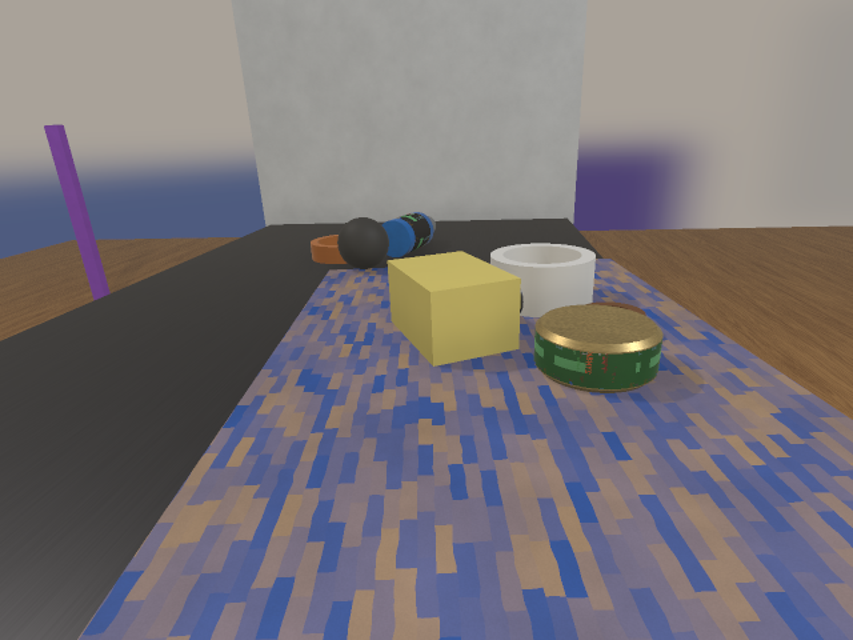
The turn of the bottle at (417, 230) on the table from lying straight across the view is 65 degrees.
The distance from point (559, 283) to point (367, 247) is 262 mm.
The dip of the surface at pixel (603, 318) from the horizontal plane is 0 degrees.
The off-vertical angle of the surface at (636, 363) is 0 degrees.
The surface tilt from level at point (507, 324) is 90 degrees.
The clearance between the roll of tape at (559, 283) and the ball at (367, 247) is 169 mm.
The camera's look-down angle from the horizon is 21 degrees.
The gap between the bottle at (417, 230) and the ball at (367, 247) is 35 mm.
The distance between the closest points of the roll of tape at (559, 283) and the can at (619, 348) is 62 mm.
